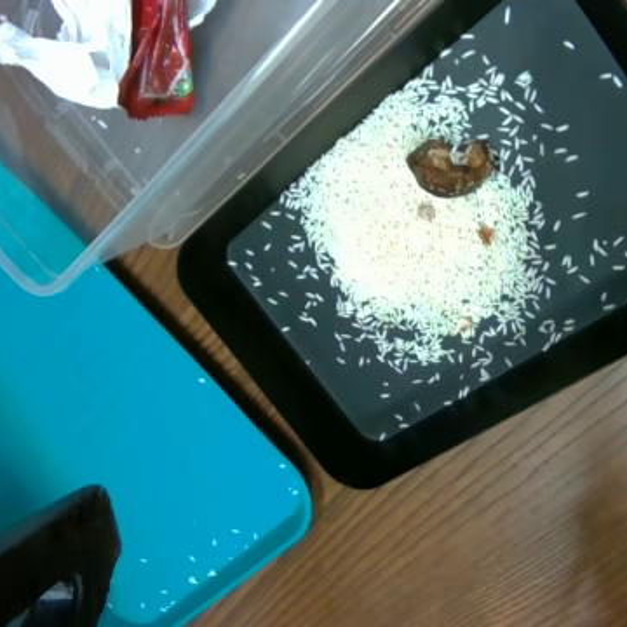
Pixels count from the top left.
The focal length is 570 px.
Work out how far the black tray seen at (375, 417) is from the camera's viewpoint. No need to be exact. 15 in.
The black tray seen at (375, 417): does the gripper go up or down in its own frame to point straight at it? Down.
